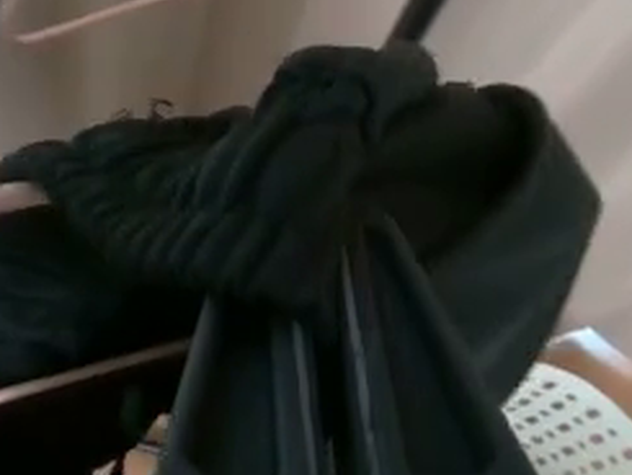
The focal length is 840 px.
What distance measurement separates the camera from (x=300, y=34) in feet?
2.890

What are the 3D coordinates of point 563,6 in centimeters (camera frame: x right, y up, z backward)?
(22.4, 21.1, -79.2)

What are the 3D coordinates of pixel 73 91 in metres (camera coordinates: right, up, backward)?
(-0.313, 0.187, -1.054)

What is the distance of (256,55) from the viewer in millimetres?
949

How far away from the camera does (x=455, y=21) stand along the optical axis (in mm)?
865

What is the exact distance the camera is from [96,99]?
1.026m

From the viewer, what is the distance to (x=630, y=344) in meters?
1.454

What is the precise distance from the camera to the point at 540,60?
0.852m

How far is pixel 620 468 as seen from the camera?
118.1 cm

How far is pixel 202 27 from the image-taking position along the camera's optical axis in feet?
3.202

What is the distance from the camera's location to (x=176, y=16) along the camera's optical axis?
93.5 centimetres
